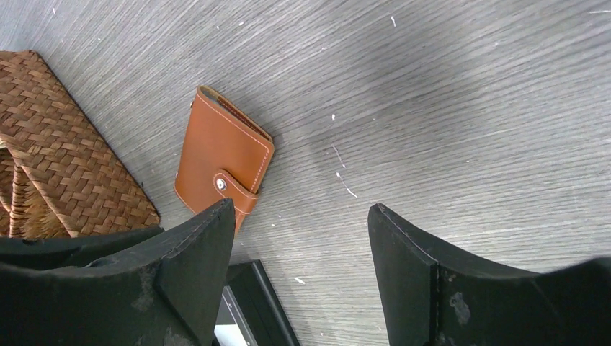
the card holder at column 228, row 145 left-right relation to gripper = left
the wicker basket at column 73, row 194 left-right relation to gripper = left
